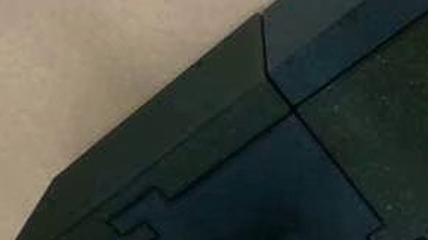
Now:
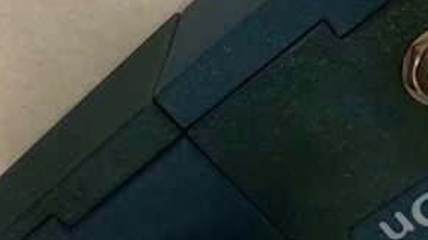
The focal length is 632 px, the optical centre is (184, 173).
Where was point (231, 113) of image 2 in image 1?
[341, 92]
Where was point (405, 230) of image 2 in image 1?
out of view
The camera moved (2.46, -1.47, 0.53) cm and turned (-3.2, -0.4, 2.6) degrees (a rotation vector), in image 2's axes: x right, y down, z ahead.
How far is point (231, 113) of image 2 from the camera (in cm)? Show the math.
Same point in image 1: (341, 92)
Lens distortion: small
Corrected for the turn = (341, 92) rotated by (3.2, 0.4, -2.6) degrees = (342, 48)
Disparity in x = 342 - 231 = 111 px
Pixels from centre = 342 - 184 = 158 px
Depth = (focal length × move right - pixels from centre × move ahead) / disparity = (632 × 2.46 - 158 × 0.53) / 111 = (1554.72 - 83.74) / 111 = 1470.98 / 111 = 13.3 cm
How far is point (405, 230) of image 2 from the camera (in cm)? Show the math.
Same point in image 1: out of view, so can't triangulate
Depth by eye ≈ 14.3 cm
